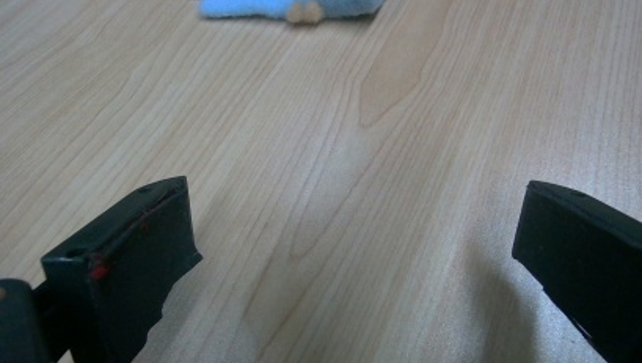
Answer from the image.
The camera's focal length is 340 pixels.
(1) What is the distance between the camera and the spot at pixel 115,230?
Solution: I'd say 6.5 cm.
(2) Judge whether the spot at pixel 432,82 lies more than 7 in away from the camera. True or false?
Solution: false
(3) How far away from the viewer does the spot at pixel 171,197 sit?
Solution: About 8.2 cm from the camera.
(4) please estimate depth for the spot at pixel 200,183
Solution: 13.8 cm.
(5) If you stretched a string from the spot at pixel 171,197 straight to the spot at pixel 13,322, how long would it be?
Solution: About 3.7 cm apart.
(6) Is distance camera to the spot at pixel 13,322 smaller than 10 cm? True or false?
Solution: true
